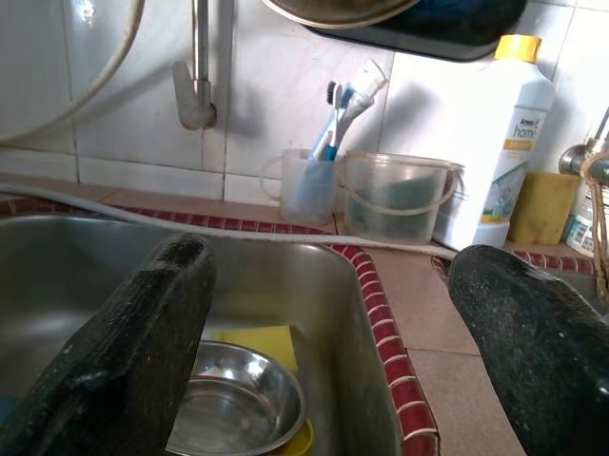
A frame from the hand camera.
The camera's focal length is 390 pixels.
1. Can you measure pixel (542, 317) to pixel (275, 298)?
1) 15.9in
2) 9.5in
1
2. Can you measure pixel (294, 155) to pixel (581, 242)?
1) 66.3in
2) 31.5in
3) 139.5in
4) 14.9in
4
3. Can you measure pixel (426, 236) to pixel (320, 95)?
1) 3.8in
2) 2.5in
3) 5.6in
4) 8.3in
4
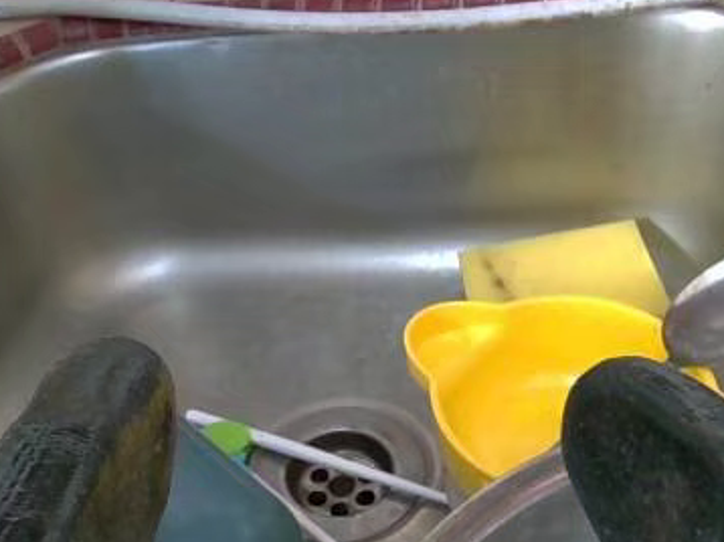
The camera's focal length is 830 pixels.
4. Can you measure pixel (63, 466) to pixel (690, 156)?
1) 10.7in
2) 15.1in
2
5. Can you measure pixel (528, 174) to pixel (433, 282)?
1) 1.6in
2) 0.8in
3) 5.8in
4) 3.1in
4
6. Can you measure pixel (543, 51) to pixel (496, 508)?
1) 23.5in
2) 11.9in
2
